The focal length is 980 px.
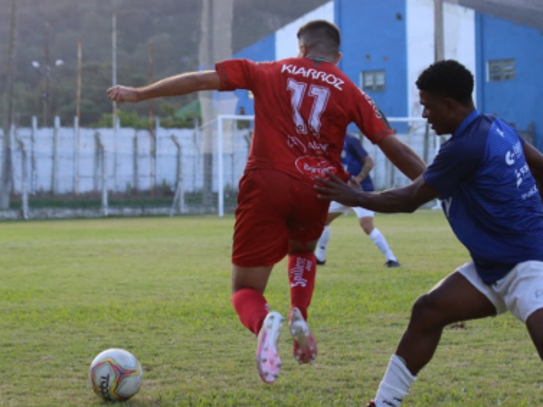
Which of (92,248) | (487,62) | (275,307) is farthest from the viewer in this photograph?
(487,62)

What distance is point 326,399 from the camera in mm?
5244

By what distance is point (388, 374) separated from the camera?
4.75 m

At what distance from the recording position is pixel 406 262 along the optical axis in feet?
42.9

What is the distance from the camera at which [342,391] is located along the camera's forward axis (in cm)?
541

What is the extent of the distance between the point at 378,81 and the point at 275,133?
40.4 metres

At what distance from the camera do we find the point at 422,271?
38.9ft

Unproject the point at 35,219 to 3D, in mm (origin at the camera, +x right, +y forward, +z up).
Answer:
(-7258, 30252, -485)

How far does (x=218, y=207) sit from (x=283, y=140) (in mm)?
27285

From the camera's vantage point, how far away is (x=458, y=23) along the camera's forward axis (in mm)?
42069

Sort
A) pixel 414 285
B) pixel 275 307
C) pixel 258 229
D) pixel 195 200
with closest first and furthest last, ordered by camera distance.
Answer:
1. pixel 258 229
2. pixel 275 307
3. pixel 414 285
4. pixel 195 200

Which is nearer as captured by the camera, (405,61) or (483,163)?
(483,163)

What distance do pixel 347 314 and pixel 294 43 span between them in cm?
3811

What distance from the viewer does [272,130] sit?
17.4ft

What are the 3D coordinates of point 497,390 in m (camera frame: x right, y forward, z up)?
(1.23, 5.30, -1.02)

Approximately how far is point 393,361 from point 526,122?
3803 cm

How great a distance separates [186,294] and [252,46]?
39219 mm

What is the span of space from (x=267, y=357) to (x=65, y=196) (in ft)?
98.0

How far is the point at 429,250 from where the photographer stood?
49.2 feet

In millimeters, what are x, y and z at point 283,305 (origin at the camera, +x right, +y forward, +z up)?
(105, 8838, -924)

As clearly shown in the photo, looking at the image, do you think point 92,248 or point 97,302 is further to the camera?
point 92,248

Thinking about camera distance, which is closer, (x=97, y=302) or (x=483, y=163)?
(x=483, y=163)

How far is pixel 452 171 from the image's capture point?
4.49 meters
